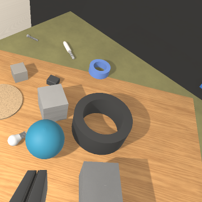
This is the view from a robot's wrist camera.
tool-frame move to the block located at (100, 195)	right 5.7 centimeters, down 9.9 centimeters, forward 14.1 centimeters
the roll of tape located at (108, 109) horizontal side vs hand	right
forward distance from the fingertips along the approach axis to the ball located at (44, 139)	19.3 centimeters
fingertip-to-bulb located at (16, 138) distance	25.4 centimeters
